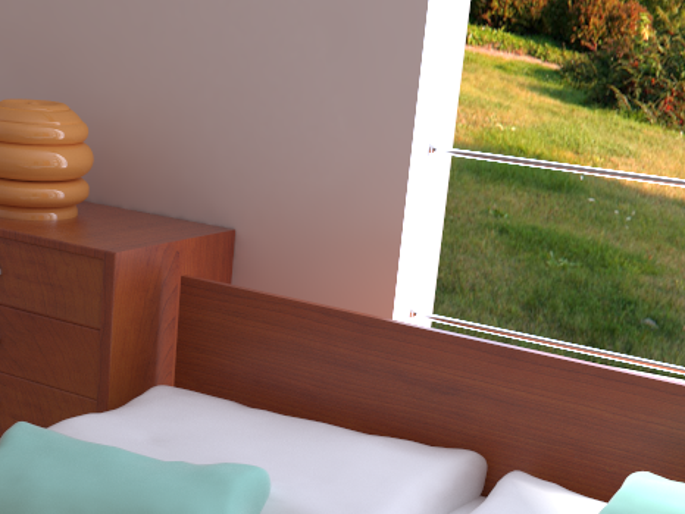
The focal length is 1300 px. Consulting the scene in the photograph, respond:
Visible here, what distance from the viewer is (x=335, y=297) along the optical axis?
2702 millimetres

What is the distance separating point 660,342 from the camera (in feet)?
14.8

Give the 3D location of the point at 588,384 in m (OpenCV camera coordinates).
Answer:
(0.40, 0.21, 2.20)

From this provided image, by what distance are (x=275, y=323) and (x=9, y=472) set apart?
78cm

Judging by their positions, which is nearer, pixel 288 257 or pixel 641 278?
pixel 288 257

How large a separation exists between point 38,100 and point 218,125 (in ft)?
1.30

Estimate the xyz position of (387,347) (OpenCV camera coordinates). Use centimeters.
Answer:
(8, 16, 237)

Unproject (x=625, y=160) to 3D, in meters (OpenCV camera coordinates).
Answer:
(0.92, -0.31, 4.46)

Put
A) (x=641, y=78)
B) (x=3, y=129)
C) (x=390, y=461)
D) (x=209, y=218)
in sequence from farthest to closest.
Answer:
(x=641, y=78) > (x=209, y=218) > (x=3, y=129) > (x=390, y=461)

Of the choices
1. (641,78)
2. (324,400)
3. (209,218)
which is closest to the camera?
(324,400)

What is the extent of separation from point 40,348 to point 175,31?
75 cm

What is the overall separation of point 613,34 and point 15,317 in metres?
2.51

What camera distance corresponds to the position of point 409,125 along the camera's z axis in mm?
2577

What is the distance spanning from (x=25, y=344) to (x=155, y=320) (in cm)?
27

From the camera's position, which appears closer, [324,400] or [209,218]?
[324,400]

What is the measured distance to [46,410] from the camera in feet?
8.51

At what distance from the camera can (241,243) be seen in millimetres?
2799

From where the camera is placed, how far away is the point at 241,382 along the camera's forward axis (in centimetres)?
254

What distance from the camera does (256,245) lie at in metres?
2.78

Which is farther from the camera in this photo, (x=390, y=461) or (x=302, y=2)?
(x=302, y=2)

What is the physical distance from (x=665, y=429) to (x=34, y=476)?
101 cm

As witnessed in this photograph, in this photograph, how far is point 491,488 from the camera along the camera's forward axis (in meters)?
2.30

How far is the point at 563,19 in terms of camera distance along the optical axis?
446 cm
